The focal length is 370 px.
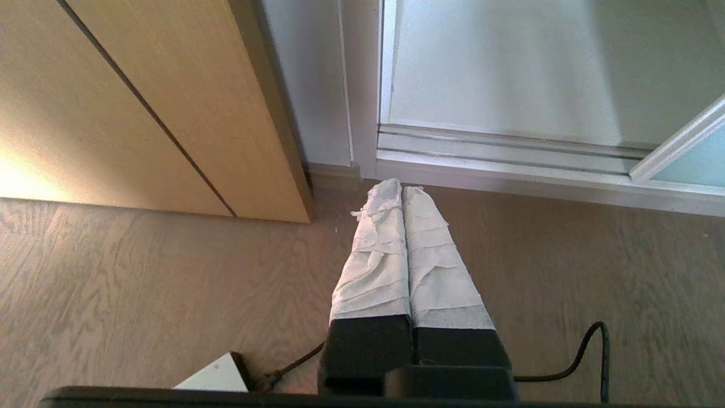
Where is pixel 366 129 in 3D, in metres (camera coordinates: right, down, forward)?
(0.004, -0.138, 0.652)

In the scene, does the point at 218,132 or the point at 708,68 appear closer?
the point at 218,132

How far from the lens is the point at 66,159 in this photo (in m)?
0.581

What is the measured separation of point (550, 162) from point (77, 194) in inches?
37.13

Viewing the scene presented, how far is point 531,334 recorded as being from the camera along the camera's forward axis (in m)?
0.666

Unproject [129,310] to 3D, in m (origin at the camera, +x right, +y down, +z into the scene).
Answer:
(-0.437, 0.191, 0.681)

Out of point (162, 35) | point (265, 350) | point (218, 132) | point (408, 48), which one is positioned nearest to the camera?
point (162, 35)

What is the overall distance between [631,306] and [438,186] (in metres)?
0.430

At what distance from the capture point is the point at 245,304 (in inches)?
27.19

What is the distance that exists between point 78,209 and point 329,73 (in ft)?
2.039

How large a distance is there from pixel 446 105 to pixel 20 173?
0.818 metres

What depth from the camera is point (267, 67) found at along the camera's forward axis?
16.47 inches

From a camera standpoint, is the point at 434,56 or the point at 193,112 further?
the point at 434,56

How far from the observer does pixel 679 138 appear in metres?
0.625

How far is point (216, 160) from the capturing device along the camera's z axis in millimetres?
549

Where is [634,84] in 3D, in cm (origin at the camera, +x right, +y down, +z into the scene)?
(61.1, -27.8, 82.9)

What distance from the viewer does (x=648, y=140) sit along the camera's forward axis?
77.8cm

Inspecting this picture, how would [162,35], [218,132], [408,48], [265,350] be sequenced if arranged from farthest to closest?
[408,48] → [265,350] → [218,132] → [162,35]

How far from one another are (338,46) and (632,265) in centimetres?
69.6

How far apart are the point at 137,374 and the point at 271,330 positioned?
237mm

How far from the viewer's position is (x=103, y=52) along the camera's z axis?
37.4 cm

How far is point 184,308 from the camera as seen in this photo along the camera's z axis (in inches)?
26.94

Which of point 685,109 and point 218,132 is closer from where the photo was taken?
point 218,132
